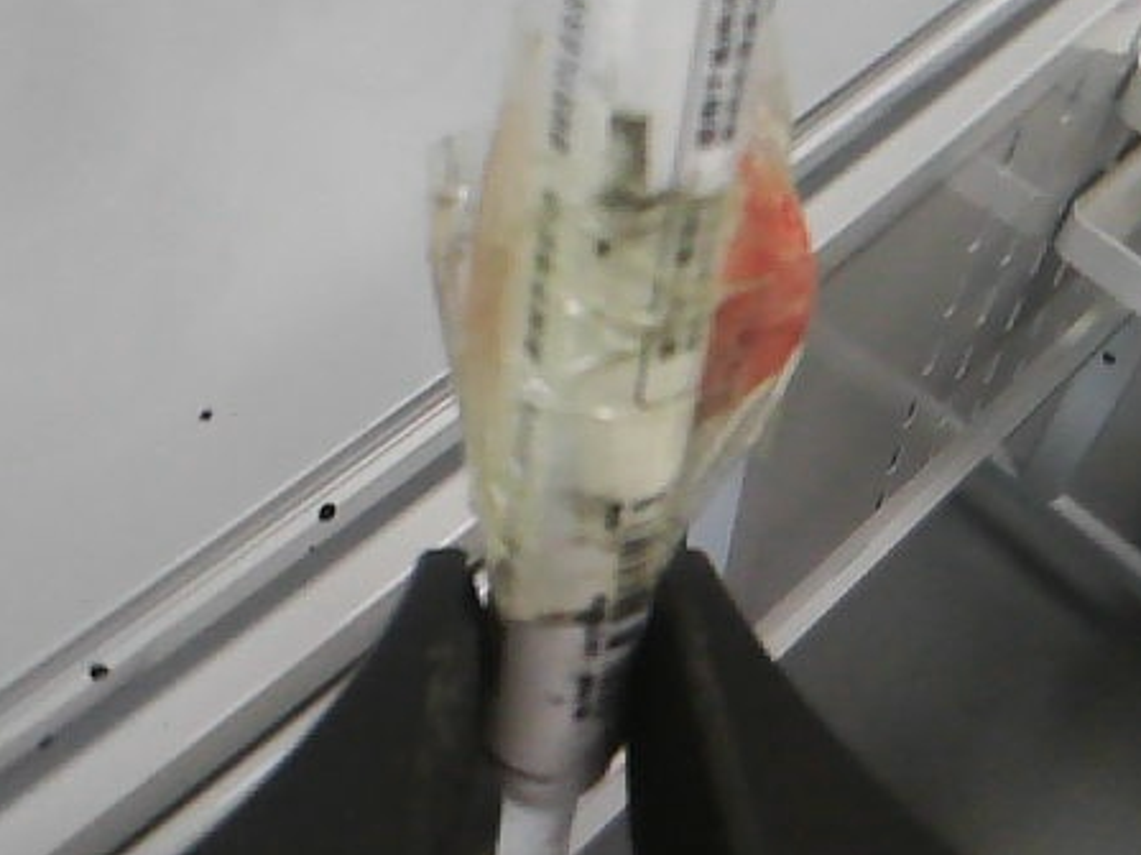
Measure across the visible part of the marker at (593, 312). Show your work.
Real span: about 3.5 cm
Edges: (442, 307), (807, 320)
Apparent span = sqrt((807 - 442)^2 + (320 - 307)^2) = 365 px
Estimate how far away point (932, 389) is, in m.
0.563
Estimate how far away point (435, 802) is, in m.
0.073
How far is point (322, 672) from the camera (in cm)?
29.2
